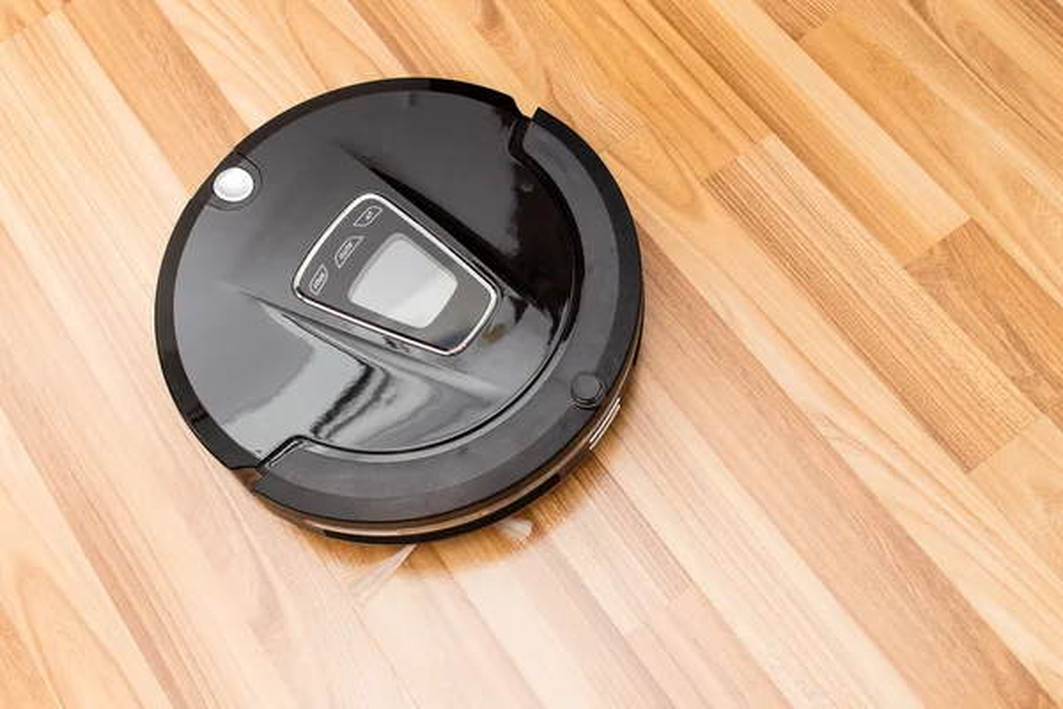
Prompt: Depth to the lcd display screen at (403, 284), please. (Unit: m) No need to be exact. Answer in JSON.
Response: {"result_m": 1.21}

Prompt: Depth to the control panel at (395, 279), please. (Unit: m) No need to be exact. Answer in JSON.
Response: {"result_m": 1.21}

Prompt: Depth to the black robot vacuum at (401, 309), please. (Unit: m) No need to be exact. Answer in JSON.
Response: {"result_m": 1.20}

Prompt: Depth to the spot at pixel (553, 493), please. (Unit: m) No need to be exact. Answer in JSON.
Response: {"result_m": 1.22}

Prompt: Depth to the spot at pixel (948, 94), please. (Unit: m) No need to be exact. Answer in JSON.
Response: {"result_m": 1.31}

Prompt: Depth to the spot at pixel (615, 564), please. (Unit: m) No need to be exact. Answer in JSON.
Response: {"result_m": 1.20}

